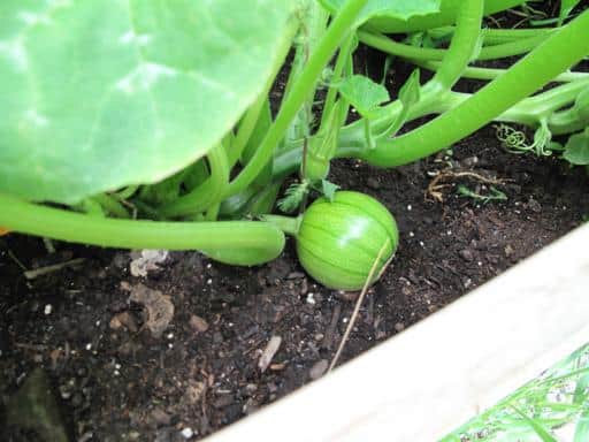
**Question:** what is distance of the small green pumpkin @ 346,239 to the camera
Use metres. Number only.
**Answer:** 0.793

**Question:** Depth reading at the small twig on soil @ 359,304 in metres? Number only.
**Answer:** 0.811

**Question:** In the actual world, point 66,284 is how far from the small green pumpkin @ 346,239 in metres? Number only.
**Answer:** 0.220

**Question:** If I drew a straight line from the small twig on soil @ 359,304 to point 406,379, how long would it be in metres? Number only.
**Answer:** 0.196

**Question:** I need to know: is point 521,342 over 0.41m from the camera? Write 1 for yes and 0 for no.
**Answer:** 1

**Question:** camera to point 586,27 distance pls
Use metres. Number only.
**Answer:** 0.654

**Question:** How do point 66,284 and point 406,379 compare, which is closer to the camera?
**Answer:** point 406,379

